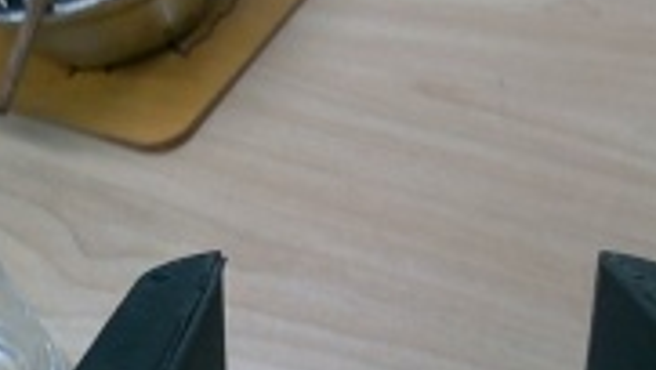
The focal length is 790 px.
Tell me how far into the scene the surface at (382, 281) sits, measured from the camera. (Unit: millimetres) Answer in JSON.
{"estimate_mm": 231}
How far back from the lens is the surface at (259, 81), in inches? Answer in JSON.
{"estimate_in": 12.0}
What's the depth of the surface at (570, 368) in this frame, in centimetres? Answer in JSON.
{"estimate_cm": 20.1}
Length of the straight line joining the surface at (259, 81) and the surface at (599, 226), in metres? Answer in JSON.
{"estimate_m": 0.139}
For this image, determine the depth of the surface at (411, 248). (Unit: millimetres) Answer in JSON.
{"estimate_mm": 238}
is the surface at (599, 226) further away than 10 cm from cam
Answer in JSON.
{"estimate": true}
